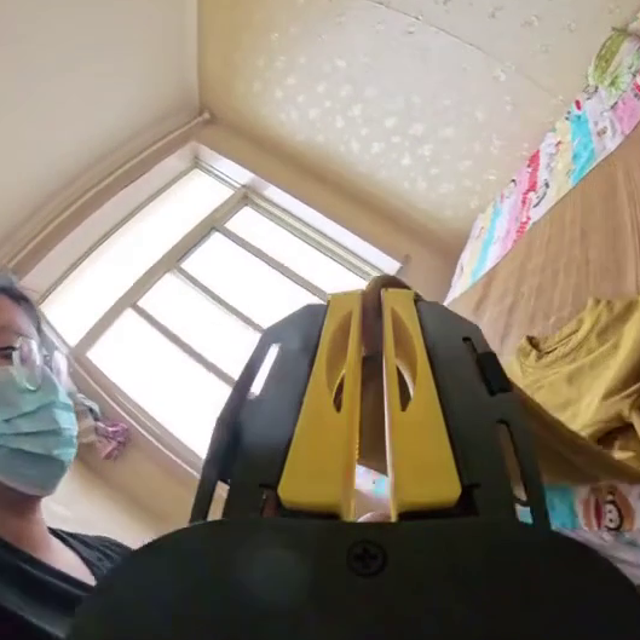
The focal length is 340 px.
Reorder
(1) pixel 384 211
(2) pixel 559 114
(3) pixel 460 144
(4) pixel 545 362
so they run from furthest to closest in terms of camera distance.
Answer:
(1) pixel 384 211, (3) pixel 460 144, (2) pixel 559 114, (4) pixel 545 362

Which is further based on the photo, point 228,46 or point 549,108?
point 228,46

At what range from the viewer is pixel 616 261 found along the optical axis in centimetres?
51.5

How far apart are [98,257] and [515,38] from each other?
11.233ft

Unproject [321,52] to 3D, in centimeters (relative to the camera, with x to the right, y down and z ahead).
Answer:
(-4.4, -172.5, 180.5)

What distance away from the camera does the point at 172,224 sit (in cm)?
284.4

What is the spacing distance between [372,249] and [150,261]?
185.7 cm

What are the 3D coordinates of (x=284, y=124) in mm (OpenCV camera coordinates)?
(-319, -1566, 2476)

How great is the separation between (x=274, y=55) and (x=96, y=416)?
2.71 m

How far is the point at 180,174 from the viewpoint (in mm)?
3035

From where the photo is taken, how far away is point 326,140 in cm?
240.1

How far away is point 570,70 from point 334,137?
168.0 centimetres

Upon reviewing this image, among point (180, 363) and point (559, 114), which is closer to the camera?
point (559, 114)

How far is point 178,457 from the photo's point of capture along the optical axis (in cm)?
203.0

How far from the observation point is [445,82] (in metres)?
1.56

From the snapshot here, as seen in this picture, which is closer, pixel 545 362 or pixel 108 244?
pixel 545 362

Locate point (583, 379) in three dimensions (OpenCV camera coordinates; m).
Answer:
(0.435, 0.106, 0.455)

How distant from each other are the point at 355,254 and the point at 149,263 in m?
1.74

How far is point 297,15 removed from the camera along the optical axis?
5.412 feet

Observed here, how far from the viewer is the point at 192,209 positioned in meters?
2.91

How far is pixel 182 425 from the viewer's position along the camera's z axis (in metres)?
2.17

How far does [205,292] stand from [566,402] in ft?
8.19

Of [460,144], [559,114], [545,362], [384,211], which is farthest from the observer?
[384,211]
